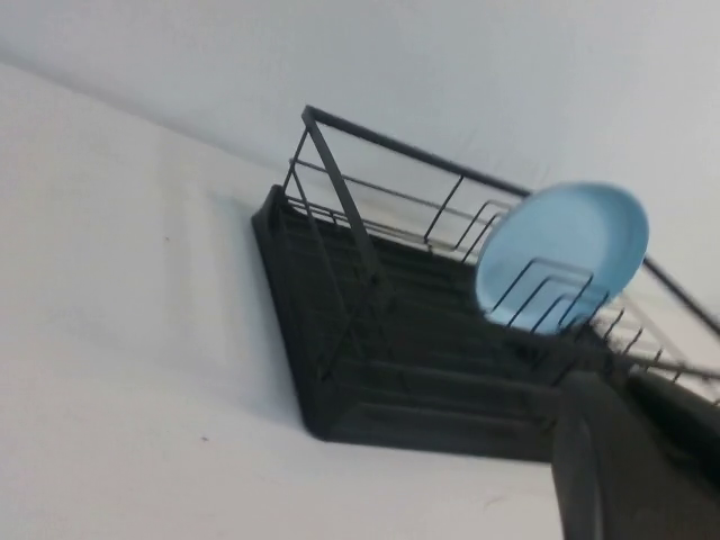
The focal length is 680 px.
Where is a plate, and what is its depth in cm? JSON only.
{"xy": [563, 253], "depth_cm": 68.5}
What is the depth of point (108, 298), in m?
0.478
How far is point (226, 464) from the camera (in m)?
0.414
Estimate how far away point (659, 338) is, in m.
0.890
